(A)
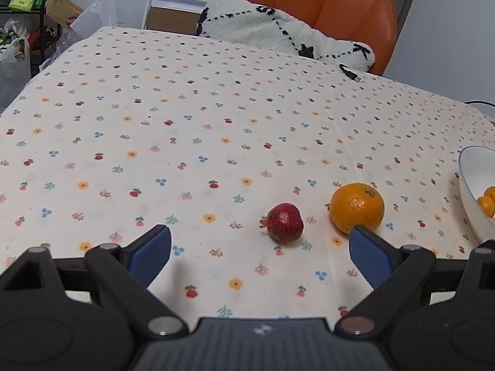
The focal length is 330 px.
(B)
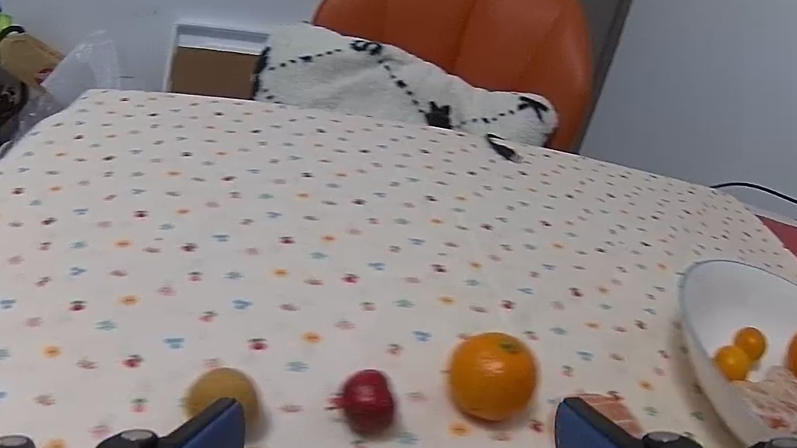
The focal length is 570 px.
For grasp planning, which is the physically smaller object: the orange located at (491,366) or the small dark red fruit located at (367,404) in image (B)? the small dark red fruit
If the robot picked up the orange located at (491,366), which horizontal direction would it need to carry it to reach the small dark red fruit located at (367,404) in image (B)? left
